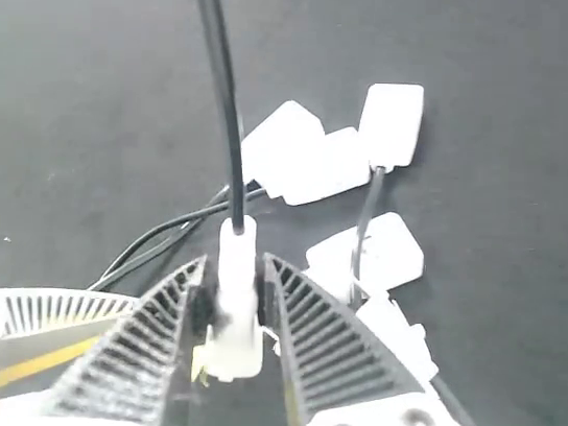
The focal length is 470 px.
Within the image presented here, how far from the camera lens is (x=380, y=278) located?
0.223m

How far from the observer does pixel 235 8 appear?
1.355 feet

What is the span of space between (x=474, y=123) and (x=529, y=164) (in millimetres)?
40

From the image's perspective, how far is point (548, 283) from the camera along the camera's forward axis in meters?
0.221

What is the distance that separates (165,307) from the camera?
107 mm

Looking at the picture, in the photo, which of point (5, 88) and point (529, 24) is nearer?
point (529, 24)

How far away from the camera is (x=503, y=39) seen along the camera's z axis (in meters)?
0.311

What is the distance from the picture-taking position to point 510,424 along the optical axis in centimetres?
19.3

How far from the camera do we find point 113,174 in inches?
13.16

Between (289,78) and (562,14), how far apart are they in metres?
0.181

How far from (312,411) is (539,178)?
21.8cm

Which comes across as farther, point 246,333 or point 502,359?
point 502,359

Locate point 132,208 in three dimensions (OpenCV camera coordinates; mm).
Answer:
(-100, -3, 311)

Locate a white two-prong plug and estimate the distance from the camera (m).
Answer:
(236, 309), 0.125 m

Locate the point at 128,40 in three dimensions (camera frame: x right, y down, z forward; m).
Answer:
(-0.142, -0.158, 0.430)

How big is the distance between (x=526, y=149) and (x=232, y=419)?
206 mm

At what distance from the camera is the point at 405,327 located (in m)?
0.210
